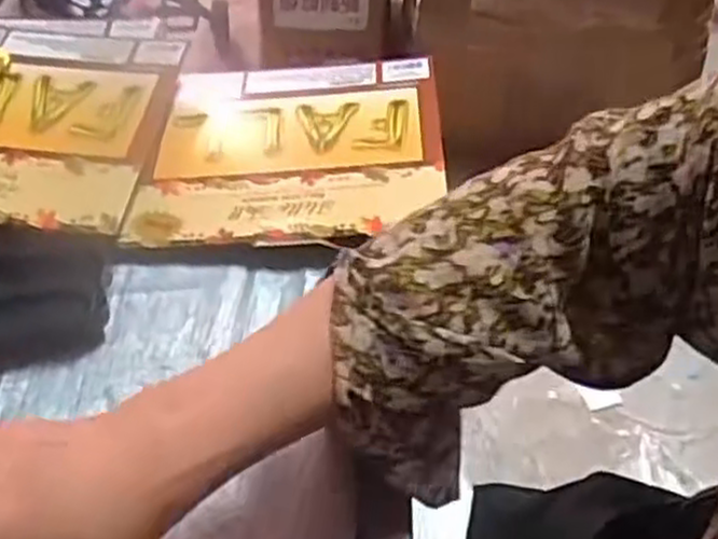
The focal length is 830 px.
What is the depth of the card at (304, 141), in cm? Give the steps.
Opposite edges: (126, 211), (447, 188)
Real size ≈ 20.7 cm
Size in the image = √((447 − 126)² + (211 − 188)²) = 322 px
Depth = focal length × real size ÷ size in the image = 830 × 20.7 ÷ 322 = 53.4 cm
